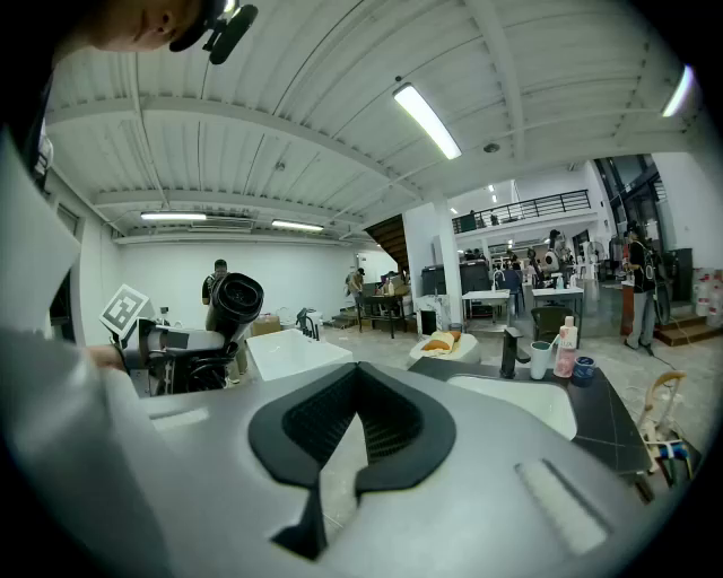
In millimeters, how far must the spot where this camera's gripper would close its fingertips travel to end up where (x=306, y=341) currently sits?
2105

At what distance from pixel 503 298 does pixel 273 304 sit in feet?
16.762

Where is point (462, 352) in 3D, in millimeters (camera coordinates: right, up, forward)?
(1179, -805, 1711)

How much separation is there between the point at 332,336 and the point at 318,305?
5.410ft

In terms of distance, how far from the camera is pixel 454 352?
1.765 meters

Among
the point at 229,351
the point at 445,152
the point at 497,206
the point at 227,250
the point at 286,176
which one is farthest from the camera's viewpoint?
the point at 497,206

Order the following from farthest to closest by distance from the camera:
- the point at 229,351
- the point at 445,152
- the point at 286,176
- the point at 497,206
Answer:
the point at 497,206
the point at 286,176
the point at 445,152
the point at 229,351

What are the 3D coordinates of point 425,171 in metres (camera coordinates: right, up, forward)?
(1.129, 1.953, 2.542)

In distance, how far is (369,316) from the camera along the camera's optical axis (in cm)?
412.2

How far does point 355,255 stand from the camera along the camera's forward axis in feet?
19.427

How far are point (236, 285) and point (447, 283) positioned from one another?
3.229m

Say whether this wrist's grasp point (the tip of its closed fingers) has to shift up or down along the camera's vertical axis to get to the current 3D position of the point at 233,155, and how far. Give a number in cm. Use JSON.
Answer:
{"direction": "up", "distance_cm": 176.0}

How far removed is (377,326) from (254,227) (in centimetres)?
427.2

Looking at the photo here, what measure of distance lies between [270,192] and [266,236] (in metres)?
1.837

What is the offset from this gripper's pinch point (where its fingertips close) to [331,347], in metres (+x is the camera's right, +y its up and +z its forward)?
(-0.294, -0.616, 1.592)

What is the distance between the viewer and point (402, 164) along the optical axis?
7.797 ft

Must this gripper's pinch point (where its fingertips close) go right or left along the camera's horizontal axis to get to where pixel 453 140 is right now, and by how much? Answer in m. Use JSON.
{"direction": "right", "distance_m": 1.029}

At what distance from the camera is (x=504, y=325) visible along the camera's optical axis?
219.6cm

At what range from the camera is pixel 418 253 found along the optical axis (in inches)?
153.75

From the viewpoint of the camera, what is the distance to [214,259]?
11.708 feet

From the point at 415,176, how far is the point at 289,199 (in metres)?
2.470

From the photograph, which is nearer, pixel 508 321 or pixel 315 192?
pixel 508 321

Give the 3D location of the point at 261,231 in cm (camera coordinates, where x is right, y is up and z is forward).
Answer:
(-272.0, 141.0, 420.0)

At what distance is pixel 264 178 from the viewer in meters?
2.296

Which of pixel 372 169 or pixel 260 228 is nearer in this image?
pixel 372 169

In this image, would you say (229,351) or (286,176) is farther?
(286,176)

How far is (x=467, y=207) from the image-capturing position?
759.6 cm
